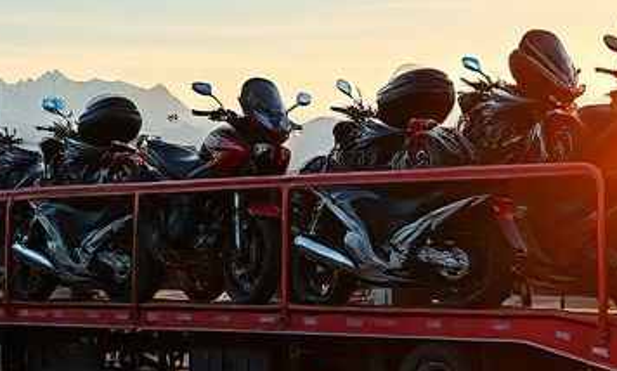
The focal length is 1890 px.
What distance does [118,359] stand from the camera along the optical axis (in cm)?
1976

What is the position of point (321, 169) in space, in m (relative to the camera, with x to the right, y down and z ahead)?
(0.12, -0.16, 18.02)

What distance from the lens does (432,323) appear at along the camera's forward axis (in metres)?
15.6

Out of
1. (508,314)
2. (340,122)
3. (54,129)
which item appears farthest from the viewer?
(54,129)

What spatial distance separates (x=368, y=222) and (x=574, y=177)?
2.16 metres

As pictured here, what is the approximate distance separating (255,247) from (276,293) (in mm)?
555

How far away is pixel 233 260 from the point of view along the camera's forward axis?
18361 mm

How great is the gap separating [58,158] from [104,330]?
2.49m

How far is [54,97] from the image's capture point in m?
22.7

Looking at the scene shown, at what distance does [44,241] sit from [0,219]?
117cm

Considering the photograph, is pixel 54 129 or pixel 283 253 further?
pixel 54 129

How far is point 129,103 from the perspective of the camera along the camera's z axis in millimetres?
21272

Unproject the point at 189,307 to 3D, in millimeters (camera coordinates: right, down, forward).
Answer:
(-1137, 1173, 18302)

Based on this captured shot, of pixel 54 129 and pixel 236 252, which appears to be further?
pixel 54 129

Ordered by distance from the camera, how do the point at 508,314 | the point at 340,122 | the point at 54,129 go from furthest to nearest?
the point at 54,129 > the point at 340,122 > the point at 508,314

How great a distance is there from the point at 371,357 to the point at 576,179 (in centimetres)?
250

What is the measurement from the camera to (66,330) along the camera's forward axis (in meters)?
20.5

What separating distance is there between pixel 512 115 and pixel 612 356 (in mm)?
2681

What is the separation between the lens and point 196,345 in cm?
1850

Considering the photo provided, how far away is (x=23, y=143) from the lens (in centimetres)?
2318

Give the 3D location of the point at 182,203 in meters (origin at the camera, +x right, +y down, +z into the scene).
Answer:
(-1.25, 0.18, 18.97)

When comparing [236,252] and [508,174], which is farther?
[236,252]

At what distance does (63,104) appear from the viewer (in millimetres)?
21929
